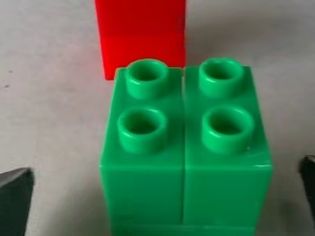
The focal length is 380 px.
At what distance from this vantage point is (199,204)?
0.254 feet

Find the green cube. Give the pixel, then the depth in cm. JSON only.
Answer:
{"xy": [189, 161], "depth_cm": 7.3}

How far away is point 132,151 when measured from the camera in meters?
0.075

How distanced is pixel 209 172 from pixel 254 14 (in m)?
0.126

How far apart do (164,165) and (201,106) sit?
0.019 m

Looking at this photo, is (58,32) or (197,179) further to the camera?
(58,32)

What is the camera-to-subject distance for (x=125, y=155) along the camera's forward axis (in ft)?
0.246

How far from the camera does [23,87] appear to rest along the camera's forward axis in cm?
14.6

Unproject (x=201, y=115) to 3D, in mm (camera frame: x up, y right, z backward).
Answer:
(0, 9, -83)

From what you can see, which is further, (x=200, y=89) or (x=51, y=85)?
(x=51, y=85)

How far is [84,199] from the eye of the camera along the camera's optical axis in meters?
0.106

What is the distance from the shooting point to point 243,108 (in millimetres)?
85

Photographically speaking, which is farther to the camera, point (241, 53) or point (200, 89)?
point (241, 53)

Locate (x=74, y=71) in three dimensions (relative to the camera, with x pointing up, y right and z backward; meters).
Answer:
(0.019, -0.034, -0.153)

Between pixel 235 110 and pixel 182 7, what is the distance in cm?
6.5

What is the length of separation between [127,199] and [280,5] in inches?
5.63

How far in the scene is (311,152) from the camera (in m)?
0.119

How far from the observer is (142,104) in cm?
8.6
